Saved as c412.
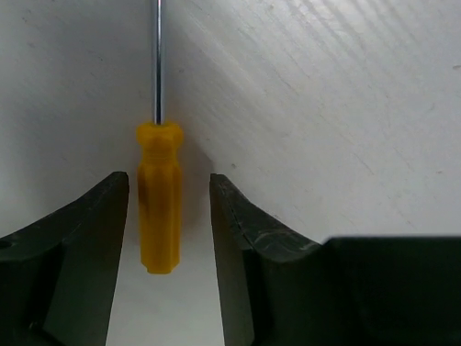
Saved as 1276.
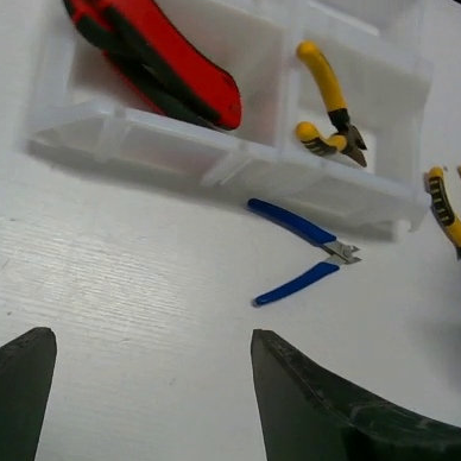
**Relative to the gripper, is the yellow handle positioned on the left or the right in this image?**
Right.

